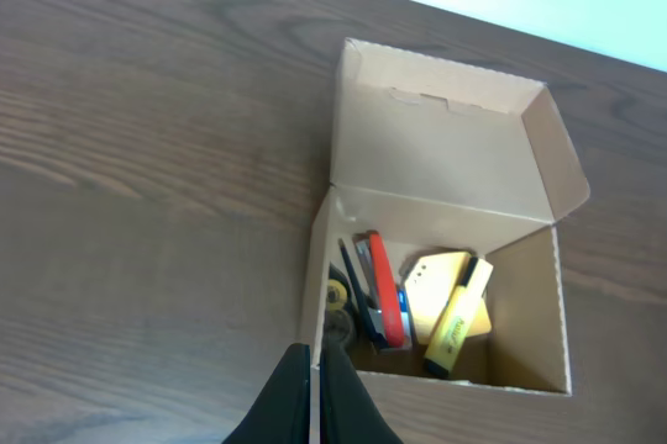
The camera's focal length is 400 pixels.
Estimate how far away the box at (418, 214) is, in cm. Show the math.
Physical span ~ 19.6 cm
Edge pixels: (322, 202), (555, 231)
Span in the image = sqrt((555 - 322)**2 + (231 - 202)**2) = 235 px
Distance from the camera = focal length * physical span / span in the image = 400 * 19.6 / 235 = 33.4 cm
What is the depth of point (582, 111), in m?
0.514
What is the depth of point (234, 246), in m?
0.380
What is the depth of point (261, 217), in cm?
39.4
